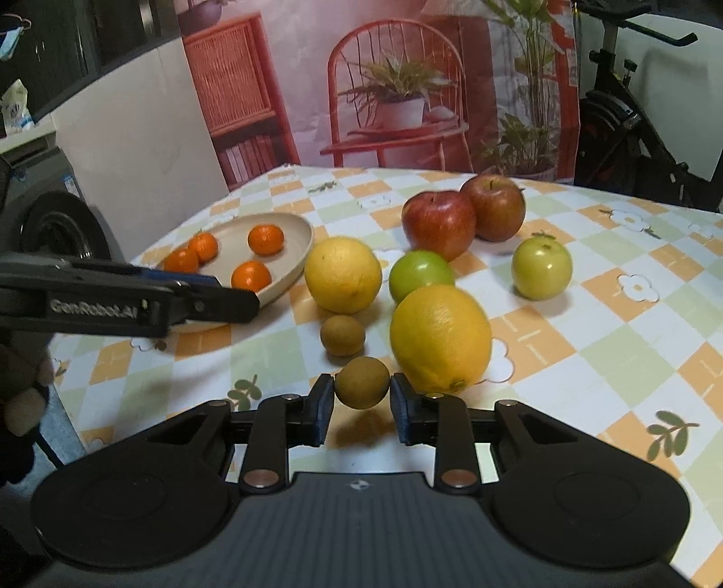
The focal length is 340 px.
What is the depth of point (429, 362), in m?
0.16
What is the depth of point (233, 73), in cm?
66.7
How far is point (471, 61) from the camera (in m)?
0.78
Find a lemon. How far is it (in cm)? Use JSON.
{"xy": [440, 334], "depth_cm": 15.7}
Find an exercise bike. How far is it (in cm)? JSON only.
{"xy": [613, 162], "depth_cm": 92.2}
